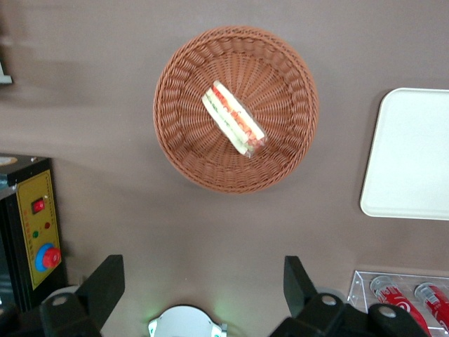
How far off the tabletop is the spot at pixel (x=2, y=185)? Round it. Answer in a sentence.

Relative to the tabletop, the height of the spot at pixel (x=2, y=185) is 0.12 m.

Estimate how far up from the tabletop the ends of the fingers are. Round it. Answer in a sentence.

The tool tip's height over the tabletop is 0.41 m.

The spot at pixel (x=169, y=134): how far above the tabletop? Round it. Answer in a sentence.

Measured up from the tabletop, the spot at pixel (x=169, y=134) is at 0.04 m.

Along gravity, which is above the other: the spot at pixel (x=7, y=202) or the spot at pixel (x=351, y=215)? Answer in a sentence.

The one that's higher is the spot at pixel (x=7, y=202).

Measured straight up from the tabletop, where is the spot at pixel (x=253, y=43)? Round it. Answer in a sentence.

Measured up from the tabletop, the spot at pixel (x=253, y=43) is at 0.04 m.

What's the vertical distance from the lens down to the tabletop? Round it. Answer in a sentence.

The lens's height over the tabletop is 0.54 m.

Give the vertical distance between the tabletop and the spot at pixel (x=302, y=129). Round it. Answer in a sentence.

Relative to the tabletop, the height of the spot at pixel (x=302, y=129) is 0.04 m.

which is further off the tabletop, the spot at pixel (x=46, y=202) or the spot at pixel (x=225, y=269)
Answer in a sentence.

Of the spot at pixel (x=46, y=202) and the spot at pixel (x=225, y=269), the spot at pixel (x=46, y=202) is higher.

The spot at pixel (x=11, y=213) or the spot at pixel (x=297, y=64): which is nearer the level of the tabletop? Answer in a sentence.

The one that's lower is the spot at pixel (x=297, y=64).

